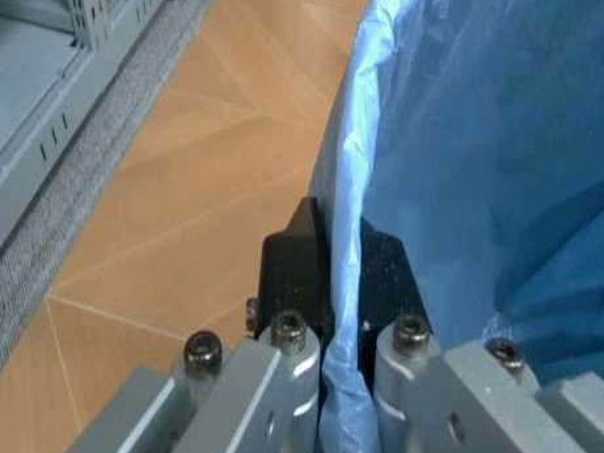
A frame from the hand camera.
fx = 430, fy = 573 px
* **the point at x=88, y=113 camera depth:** 30 in
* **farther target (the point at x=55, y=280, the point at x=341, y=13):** The point at x=341, y=13
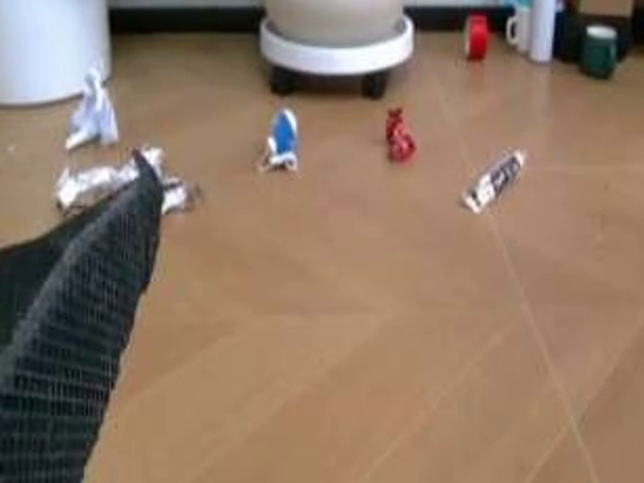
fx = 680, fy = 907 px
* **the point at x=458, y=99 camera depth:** 62 in
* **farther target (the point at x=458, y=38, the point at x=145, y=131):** The point at x=458, y=38
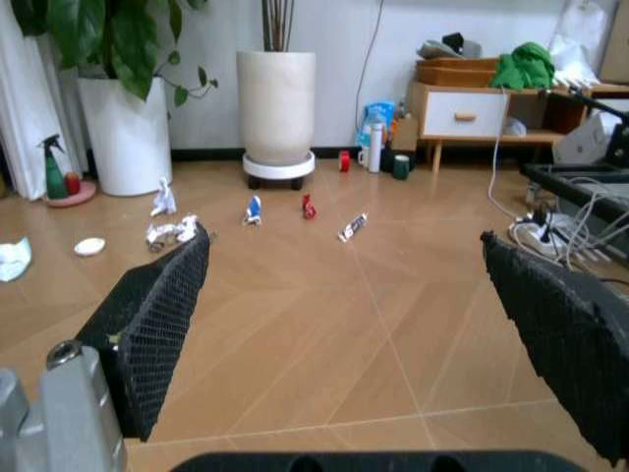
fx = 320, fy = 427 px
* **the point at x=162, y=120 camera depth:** 62 in
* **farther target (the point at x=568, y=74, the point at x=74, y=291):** The point at x=568, y=74
